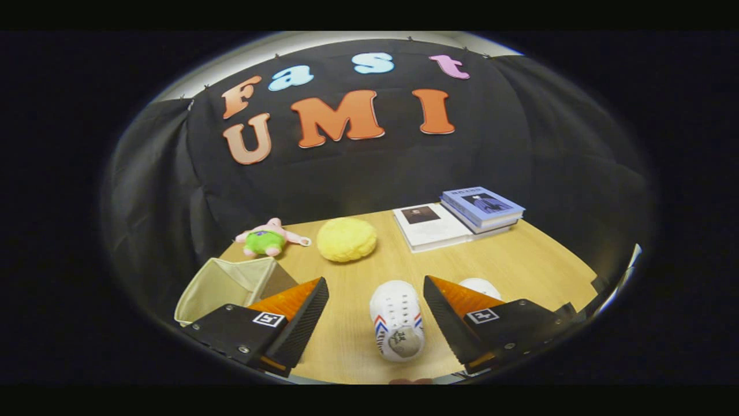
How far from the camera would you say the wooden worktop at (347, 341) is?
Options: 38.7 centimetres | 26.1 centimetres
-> 26.1 centimetres
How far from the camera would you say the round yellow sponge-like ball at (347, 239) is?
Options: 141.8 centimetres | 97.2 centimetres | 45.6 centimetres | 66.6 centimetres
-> 45.6 centimetres
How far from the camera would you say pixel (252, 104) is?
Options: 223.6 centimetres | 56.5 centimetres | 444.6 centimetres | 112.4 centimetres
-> 56.5 centimetres
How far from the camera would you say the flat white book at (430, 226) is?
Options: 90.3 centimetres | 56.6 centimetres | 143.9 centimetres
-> 56.6 centimetres
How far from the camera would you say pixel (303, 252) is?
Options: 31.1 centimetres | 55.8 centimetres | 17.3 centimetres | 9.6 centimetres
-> 55.8 centimetres
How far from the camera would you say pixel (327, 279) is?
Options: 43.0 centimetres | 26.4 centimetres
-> 43.0 centimetres
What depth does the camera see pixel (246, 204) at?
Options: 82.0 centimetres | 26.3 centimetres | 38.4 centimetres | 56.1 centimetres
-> 82.0 centimetres
